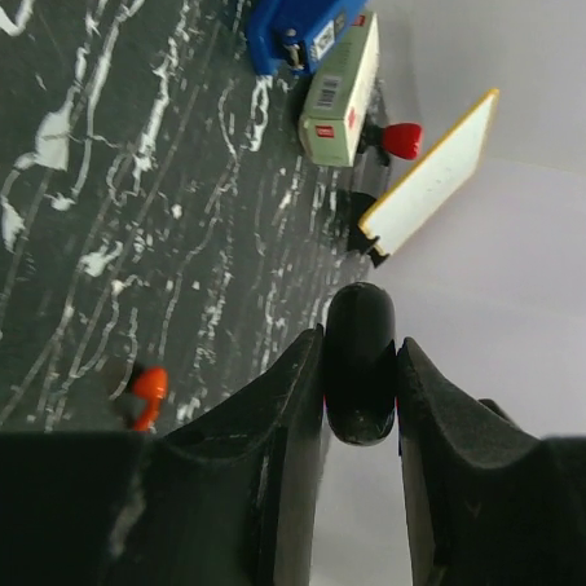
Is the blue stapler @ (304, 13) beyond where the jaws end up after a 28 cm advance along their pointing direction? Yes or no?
no
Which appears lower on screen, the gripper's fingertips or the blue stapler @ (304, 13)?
the gripper's fingertips
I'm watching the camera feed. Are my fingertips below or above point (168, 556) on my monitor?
above
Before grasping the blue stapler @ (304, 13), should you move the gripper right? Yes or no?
no
